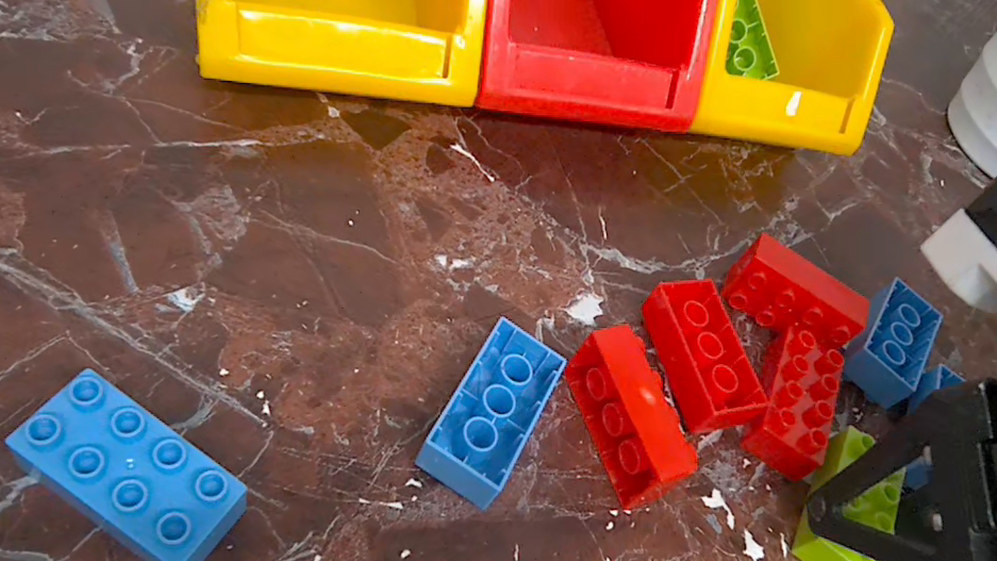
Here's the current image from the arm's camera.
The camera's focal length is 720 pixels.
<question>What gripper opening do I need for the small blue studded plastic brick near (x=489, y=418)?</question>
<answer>About 3.3 cm.</answer>
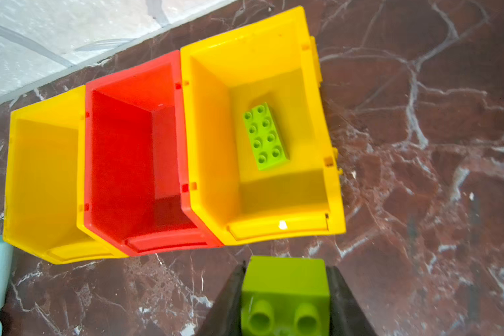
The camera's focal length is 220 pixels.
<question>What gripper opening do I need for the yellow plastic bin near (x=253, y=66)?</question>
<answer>About 11.8 cm.</answer>
